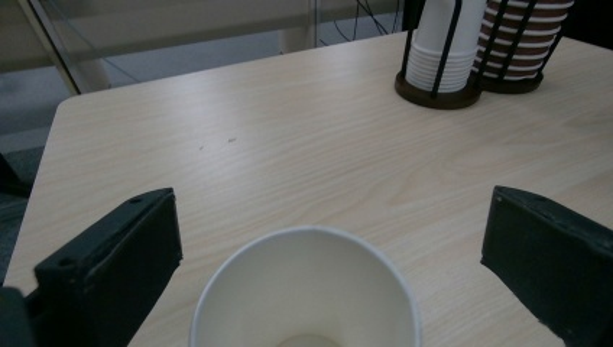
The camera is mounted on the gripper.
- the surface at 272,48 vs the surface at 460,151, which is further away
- the surface at 272,48
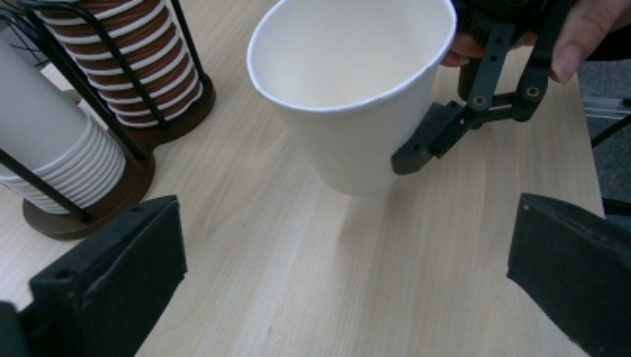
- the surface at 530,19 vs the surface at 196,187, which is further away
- the surface at 196,187
